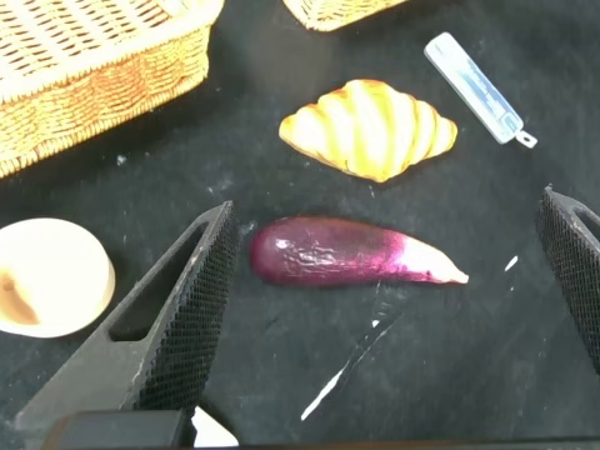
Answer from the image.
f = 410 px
Edge to edge, the purple eggplant at (351, 254) spans 4.0 centimeters.
